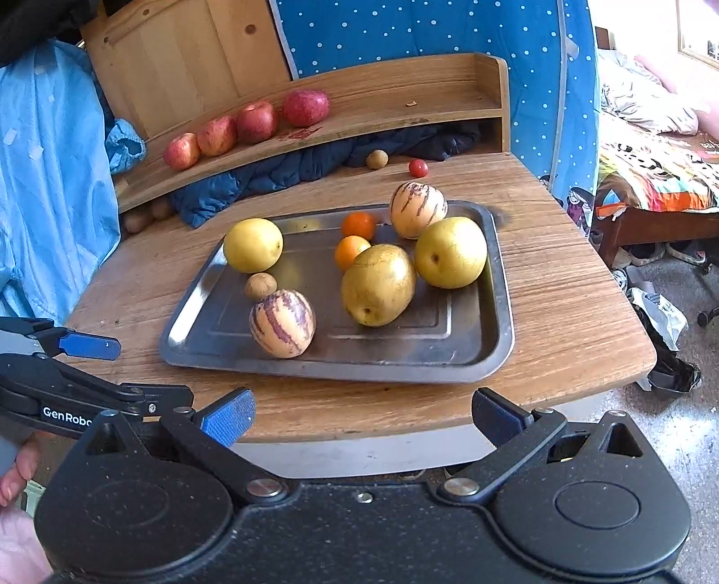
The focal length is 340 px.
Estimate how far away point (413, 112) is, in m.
0.395
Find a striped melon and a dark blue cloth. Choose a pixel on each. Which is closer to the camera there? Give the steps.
Striped melon: pixel (283, 321), depth ≈ 21.9 cm
Dark blue cloth: pixel (206, 197), depth ≈ 43.9 cm
Comparison: 21.9 < 43.9
Answer: striped melon
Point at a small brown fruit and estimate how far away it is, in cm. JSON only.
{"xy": [260, 285], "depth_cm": 29.0}
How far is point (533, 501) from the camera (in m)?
0.048
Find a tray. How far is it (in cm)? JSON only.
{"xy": [458, 335], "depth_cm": 23.4}
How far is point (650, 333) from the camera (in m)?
0.788
